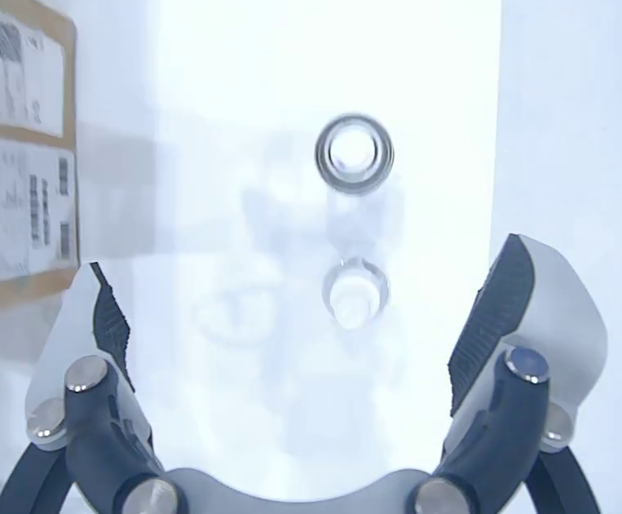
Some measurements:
1. Say which is nearer to the lens: the point at x=110, y=404 or the can at x=355, y=152.
the point at x=110, y=404
2. Which sits closer to the camera, the point at x=324, y=167 or the point at x=562, y=325, in this frame?
the point at x=562, y=325
3. i need the depth for the point at x=25, y=192
Roughly is fine.
28 centimeters
4. Can you tell how far the point at x=292, y=72 is from the camera? Roughly is fine.
30 centimeters
5. Can you measure the can at x=355, y=152 to the point at x=25, y=192? Roughly is fine.
25 centimeters
6. If I'm looking through this camera, how far away is the point at x=60, y=108? Roughly is fine.
31 centimeters
7. If I drew a straight line from the point at x=562, y=325 to the point at x=324, y=167, how long would it be? Roughly is fine.
16 centimeters
8. Guess how far the point at x=126, y=432 is from the lens. Roughly is fine.
7 centimeters
